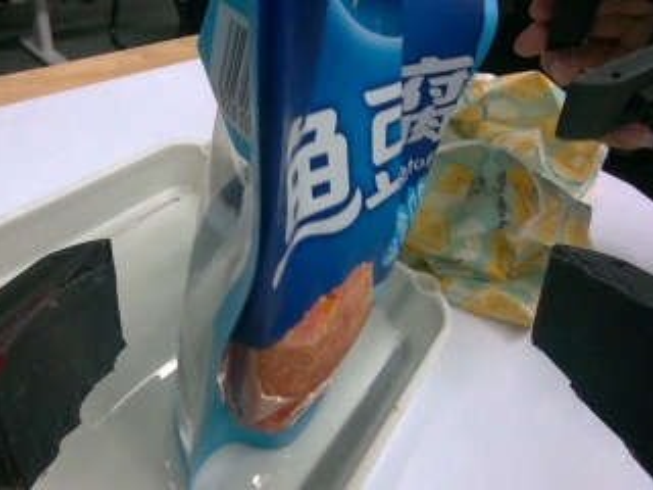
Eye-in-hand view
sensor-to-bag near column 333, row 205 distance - 4.9 inches.
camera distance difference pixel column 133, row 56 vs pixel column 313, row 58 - 15.2 inches.
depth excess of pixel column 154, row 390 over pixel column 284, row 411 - 1.3 inches.
